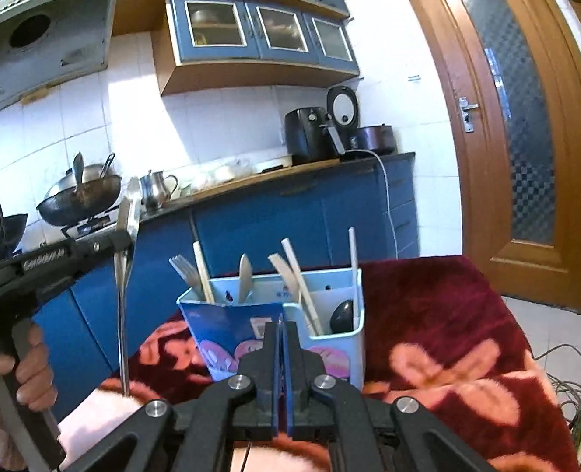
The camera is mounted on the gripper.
The blue utensil caddy seen at [229, 326] and the wooden fork seen at [185, 270] differ in depth, and the closer of them is the blue utensil caddy.
The distance between the lens and the red floral blanket seen at [452, 351] is 0.248 meters.
As far as I can tell, the surface at [202, 169] is 1.193 meters from the camera.
A straight line from the wooden fork seen at [185, 270] to the red floral blanket seen at [452, 351] would be 0.333 meters long.
The distance between the camera and the surface at [392, 68] comes out to 1.239 meters.
Ranking the surface at [421, 83] and the surface at [95, 207] by depth, the farther comes out as the surface at [421, 83].
